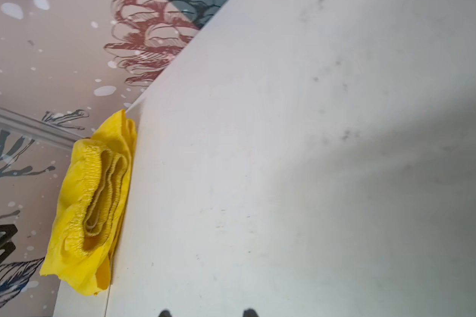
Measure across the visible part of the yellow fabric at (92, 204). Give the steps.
Real size ≈ 31.0 cm
Edges: (72, 286), (116, 113)
Size in the image = √((116 − 72)² + (286 − 113)²) = 179 px
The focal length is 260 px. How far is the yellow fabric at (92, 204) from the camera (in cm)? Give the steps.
Depth = focal length × real size ÷ size in the image = 260 × 31.0 ÷ 179 = 45.0 cm
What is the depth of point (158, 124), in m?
0.420
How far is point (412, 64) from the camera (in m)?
0.150
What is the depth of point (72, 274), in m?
0.459
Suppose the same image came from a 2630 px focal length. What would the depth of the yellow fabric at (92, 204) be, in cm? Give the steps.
Depth = focal length × real size ÷ size in the image = 2630 × 31.0 ÷ 179 = 455.5 cm
